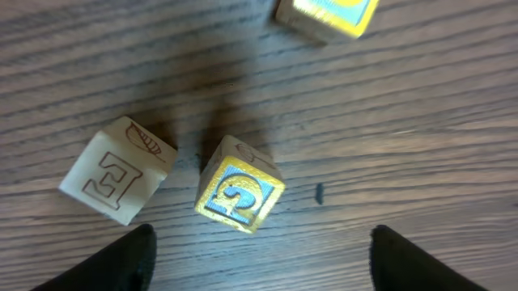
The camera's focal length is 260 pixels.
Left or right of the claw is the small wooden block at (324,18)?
right

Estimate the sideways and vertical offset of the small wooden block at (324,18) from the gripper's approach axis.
0.024 m to the right / 0.072 m up

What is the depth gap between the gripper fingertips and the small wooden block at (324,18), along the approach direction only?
approximately 0.031 m

